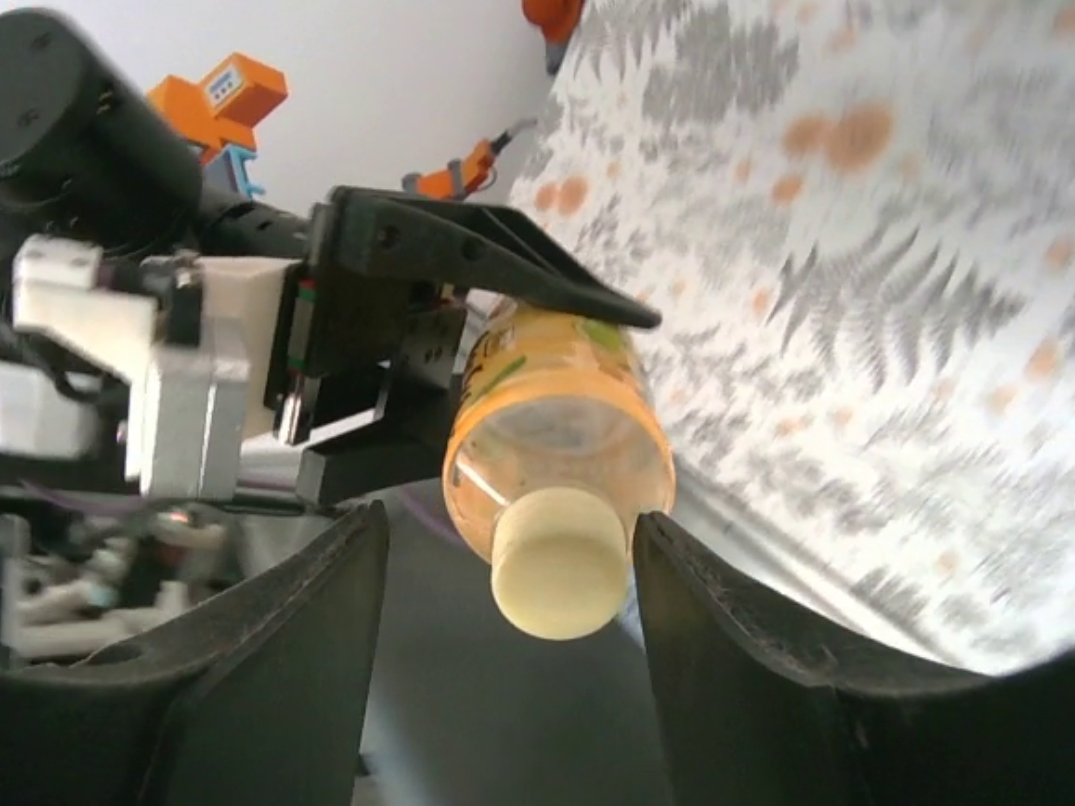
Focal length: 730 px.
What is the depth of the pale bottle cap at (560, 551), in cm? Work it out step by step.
True size ≈ 3.3 cm
Opposite edges: (560, 487), (560, 639)
Size in pixels = 639 - 487 = 152 px
Distance = focal length × true size / size in pixels = 730 × 3.3 / 152 = 15.8 cm
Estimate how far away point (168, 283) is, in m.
0.176
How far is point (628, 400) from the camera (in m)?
0.189
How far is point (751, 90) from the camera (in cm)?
56.0
